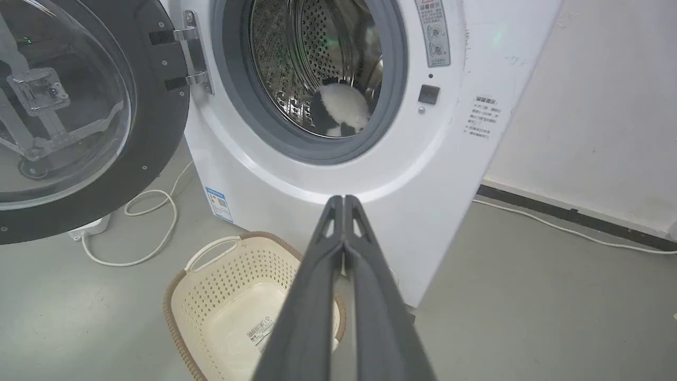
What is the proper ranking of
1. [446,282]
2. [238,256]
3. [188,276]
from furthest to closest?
1. [446,282]
2. [238,256]
3. [188,276]

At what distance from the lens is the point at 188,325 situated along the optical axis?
1.523 feet

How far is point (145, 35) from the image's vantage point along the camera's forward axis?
38.2cm

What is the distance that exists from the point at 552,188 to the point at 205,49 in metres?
1.014

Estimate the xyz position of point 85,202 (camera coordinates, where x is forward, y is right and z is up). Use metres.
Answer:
(0.408, -0.409, -0.024)

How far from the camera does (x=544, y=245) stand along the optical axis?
751 millimetres

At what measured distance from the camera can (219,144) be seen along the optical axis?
561 mm

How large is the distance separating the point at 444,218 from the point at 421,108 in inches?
6.78

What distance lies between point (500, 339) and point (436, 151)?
488 mm

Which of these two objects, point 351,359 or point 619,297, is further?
point 619,297

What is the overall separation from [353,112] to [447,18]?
364 millimetres

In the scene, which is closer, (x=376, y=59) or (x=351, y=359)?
(x=351, y=359)

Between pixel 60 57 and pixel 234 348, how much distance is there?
552 mm

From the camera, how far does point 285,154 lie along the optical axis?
512 millimetres

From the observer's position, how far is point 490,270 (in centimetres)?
68.5

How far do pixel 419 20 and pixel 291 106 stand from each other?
0.401m

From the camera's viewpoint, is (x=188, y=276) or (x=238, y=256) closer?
(x=188, y=276)

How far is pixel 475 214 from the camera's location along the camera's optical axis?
0.851 meters

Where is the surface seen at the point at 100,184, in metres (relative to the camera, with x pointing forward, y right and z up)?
(0.412, -0.386, 0.007)

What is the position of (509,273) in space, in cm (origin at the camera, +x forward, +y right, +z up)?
(67.9, 46.3, -22.6)

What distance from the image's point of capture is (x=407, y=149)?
0.383m

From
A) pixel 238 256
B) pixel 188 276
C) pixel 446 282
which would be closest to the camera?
pixel 188 276

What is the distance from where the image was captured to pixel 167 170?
991 mm
